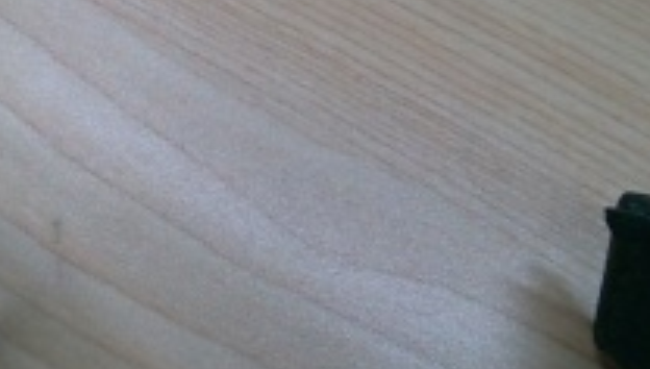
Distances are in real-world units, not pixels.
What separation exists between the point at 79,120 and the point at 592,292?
0.085 m

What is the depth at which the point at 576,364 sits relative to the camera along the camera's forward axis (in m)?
0.104

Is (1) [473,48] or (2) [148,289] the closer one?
(2) [148,289]

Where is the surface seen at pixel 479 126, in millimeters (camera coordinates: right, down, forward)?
(26, -10, 120)

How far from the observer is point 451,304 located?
10.5cm

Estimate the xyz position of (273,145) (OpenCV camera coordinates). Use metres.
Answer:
(-0.009, -0.007, 0.113)

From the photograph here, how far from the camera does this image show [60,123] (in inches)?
4.30

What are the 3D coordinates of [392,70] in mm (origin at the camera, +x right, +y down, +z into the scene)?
(11, -20, 123)

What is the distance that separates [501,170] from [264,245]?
41mm

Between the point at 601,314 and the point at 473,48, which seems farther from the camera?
the point at 473,48

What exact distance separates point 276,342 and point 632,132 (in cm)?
7.1

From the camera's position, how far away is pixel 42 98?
0.364 ft

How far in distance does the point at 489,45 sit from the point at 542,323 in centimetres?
5.1

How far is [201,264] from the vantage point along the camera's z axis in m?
0.102

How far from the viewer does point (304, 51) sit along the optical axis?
122mm

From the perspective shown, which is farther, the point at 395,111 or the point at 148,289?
the point at 395,111

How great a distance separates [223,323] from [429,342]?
3.0 centimetres

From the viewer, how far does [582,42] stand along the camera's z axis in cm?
13.1

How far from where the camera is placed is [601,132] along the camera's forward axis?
12.3 cm

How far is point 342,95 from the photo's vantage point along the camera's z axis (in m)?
0.119
